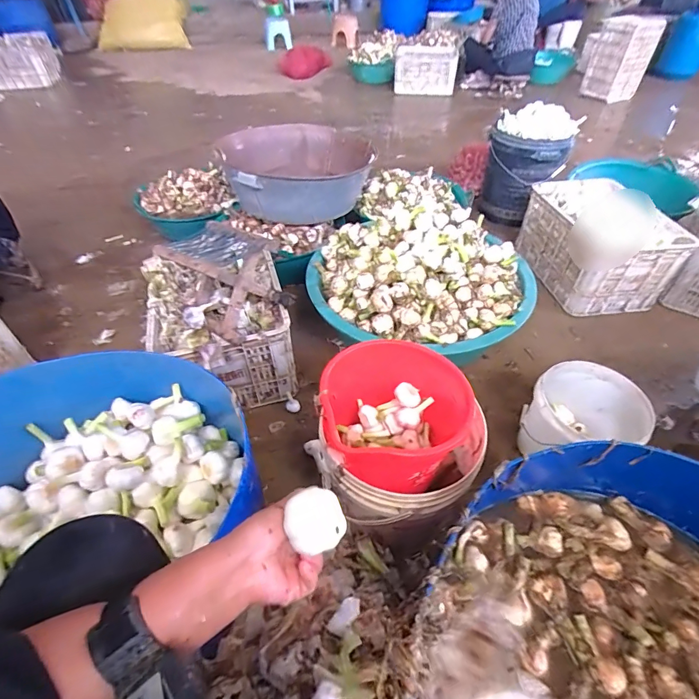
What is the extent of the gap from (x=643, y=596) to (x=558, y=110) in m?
1.832

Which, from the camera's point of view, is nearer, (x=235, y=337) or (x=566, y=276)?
(x=235, y=337)

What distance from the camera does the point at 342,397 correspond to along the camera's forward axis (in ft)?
2.840

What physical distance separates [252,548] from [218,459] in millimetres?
427

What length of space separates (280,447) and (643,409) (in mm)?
957

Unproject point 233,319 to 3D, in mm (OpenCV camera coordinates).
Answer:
(-300, -77, 1024)

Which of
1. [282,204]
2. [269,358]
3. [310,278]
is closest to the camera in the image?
[269,358]

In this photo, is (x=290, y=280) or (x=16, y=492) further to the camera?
(x=290, y=280)

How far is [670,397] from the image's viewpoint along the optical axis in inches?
49.77

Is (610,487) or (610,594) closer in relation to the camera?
(610,594)

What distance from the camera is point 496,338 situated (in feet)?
3.690

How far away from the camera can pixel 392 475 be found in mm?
705

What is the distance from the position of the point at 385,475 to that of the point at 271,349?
519 mm

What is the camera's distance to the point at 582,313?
1.514 meters

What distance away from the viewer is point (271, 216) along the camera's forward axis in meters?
1.583

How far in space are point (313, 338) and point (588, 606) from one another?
1.037 meters

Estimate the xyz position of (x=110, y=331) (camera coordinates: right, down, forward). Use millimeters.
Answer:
(-904, -69, 1499)

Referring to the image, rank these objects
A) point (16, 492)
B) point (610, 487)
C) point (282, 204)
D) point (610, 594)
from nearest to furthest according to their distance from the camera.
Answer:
point (610, 594)
point (610, 487)
point (16, 492)
point (282, 204)

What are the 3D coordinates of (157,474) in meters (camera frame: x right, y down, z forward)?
(-0.345, 0.224, 0.710)

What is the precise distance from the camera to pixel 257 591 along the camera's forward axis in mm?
335

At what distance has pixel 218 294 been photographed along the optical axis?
44.55 inches

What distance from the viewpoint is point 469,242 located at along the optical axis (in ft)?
3.900

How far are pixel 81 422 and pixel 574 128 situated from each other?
7.020 ft
